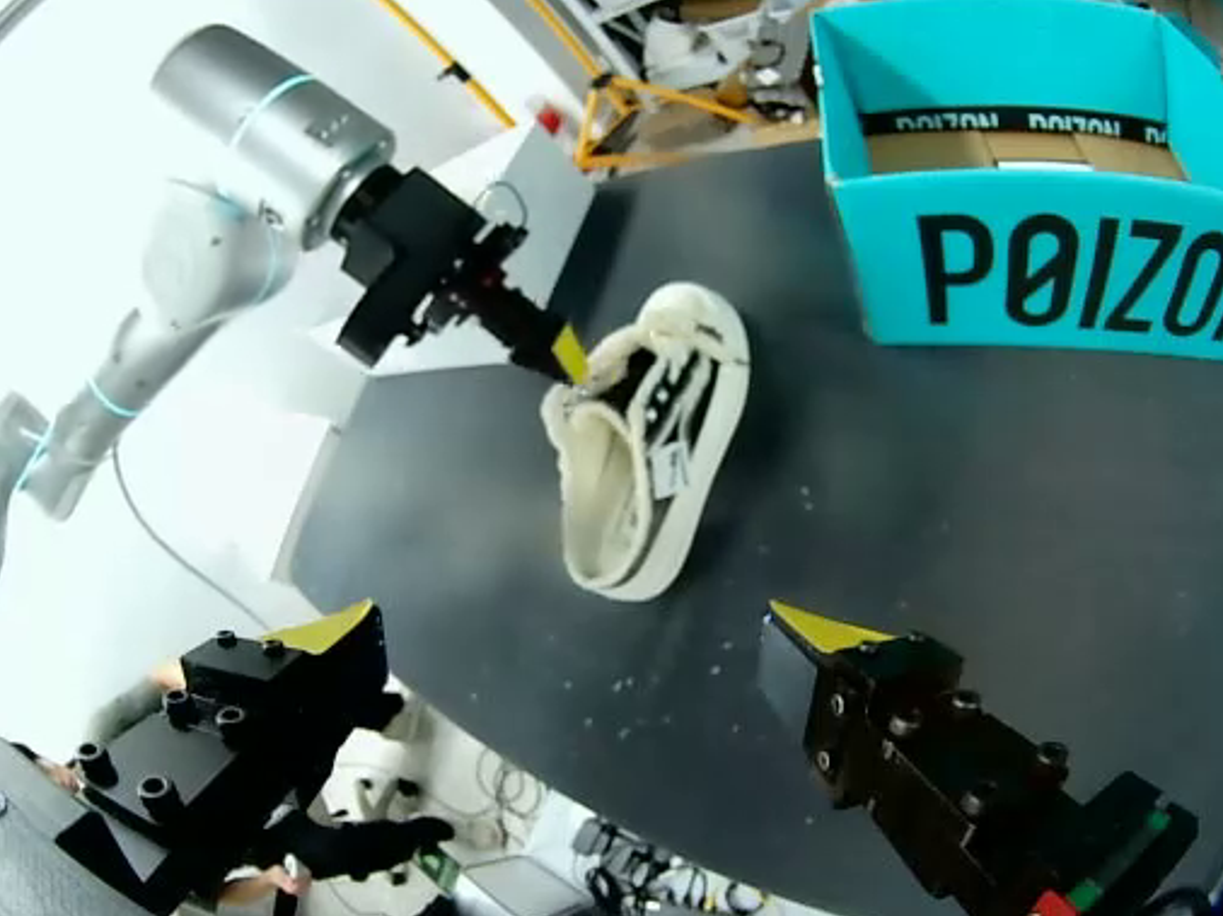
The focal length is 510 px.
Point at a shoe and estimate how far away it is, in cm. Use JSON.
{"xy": [639, 436], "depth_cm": 31.9}
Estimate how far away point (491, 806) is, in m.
1.14
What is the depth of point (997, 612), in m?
0.21
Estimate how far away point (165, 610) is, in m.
1.17
